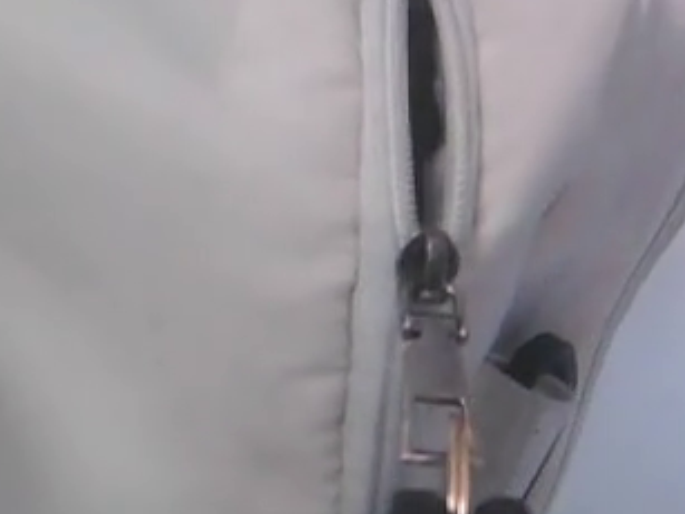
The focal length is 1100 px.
Measured from the camera, the spot at 7,36 is 221mm away.
Taking depth into account, the spot at 143,238 and the spot at 105,235 are 7mm apart.
The Euclidean distance from the spot at 7,36 to the spot at 119,244 measures 45mm.
From the viewpoint of this photo, the spot at 146,186 is 218mm away.
The spot at 146,186 and the spot at 172,177 are 5mm apart.
The spot at 172,177 sits 217mm from the camera.
Along the camera's viewing axis, the spot at 172,182 is 217mm out.
The distance between the lens and the spot at 119,244 is 218mm.
